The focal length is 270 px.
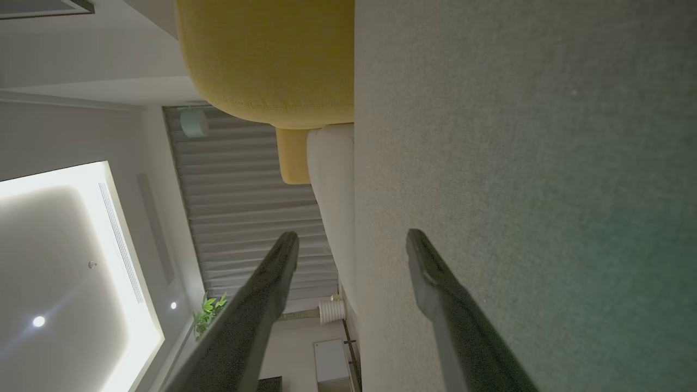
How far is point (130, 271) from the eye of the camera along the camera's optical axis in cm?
299.1

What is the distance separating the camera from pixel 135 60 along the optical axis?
1556 mm

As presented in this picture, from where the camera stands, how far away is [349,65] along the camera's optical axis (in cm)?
50.8

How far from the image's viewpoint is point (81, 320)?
92.64 inches

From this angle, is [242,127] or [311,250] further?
[311,250]

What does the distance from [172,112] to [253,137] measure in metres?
1.041

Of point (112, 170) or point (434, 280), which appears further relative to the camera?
point (112, 170)

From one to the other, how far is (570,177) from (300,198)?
402.2 cm

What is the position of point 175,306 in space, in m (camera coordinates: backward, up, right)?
(-3.894, -1.312, -2.559)

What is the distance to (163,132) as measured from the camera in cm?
342.1

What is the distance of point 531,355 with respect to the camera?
11.8 cm

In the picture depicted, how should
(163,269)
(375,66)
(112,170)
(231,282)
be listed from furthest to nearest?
(231,282)
(163,269)
(112,170)
(375,66)

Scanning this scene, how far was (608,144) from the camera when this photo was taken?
0.268 feet

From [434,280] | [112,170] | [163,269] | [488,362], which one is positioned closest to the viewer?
[488,362]

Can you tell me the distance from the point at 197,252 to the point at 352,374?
9.434 feet

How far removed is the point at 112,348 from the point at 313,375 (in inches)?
84.09

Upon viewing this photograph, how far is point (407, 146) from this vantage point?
0.668ft

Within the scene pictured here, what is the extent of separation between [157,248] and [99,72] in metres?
2.644

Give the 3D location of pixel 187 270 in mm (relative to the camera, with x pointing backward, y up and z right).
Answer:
(-4024, -803, -2450)

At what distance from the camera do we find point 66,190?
2.258 m

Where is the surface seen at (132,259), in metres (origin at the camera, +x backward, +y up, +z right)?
(-2.989, -0.480, -2.468)

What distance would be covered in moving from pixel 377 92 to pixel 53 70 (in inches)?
90.98
